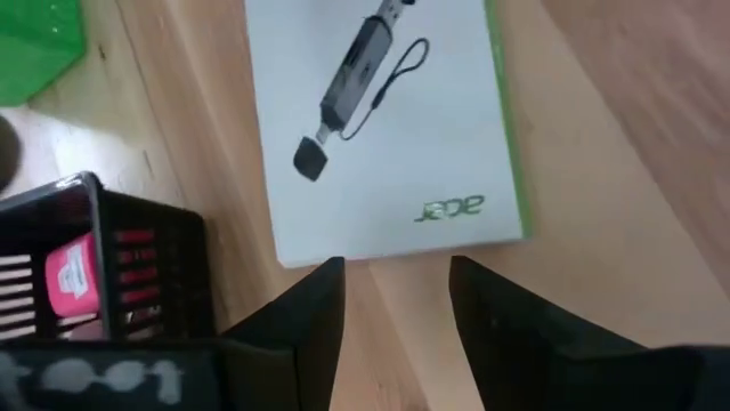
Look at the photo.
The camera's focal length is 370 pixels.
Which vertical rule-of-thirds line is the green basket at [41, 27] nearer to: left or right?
Left

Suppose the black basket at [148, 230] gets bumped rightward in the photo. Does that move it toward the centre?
Yes

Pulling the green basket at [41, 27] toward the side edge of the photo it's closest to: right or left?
Left

